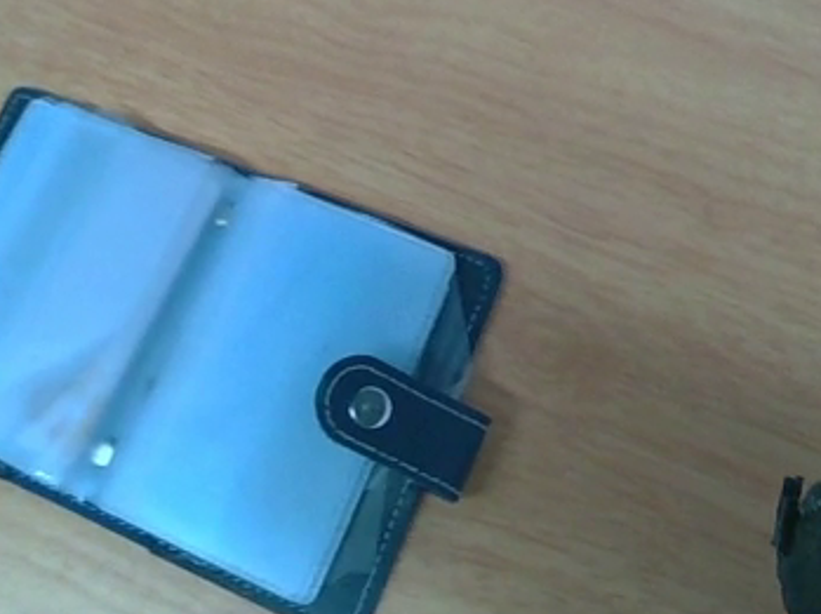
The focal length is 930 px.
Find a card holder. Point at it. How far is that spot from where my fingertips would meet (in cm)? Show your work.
Where the fingertips would meet: pixel (349, 533), depth ≈ 9.5 cm
Card holder: pixel (170, 339), depth ≈ 24.4 cm
Ahead = object depth - fingertip depth = 24.4 - 9.5 = 14.9 cm
Right of the fingertips ≈ -4.6 cm
Down from the fingertips ≈ 0.2 cm
Distance = √(ahead² + right² + down²) = √(14.9² + (-4.6)² + 0.2²) = 15.6 cm
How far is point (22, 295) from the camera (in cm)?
25.3
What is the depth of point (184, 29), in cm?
28.7
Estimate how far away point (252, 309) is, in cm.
24.3
